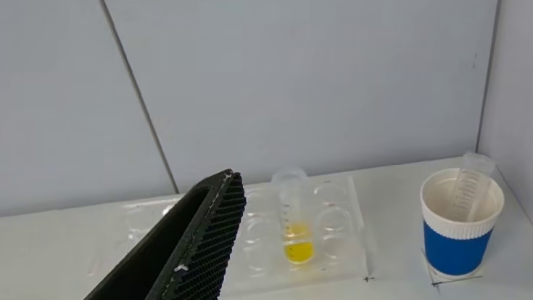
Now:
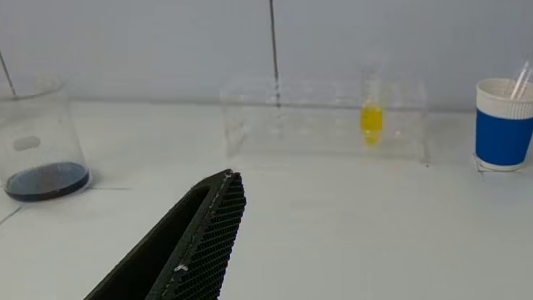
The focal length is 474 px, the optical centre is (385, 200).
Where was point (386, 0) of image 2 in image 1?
[285, 60]
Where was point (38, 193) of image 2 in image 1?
out of view
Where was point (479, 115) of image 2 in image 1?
[428, 229]
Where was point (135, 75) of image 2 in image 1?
out of view
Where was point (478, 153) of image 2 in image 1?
[430, 261]
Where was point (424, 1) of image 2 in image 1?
[334, 53]
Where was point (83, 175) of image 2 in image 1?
out of view
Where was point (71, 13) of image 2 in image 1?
out of view
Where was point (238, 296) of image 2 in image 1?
out of view
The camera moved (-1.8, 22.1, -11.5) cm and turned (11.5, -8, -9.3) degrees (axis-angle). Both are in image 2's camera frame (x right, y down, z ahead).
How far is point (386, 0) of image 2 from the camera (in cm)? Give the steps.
Same point in image 1: (285, 60)
Lens distortion: small
Corrected for the turn = (285, 60) rotated by (-11.5, 8, 9.3) degrees = (370, 152)
Parallax in y = 152 - 0 = 152 px
Pixels from centre = 152 - 200 = -48 px
Depth = (focal length * move down - pixels from centre * move ahead) / parallax = (474 * 22.1 - (-48) * (-11.5)) / 152 = (10475.4 - 552) / 152 = 9923.4 / 152 = 65.3 cm
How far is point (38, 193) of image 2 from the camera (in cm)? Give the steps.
Same point in image 1: out of view, so can't triangulate
Depth by eye ~ 45.2 cm
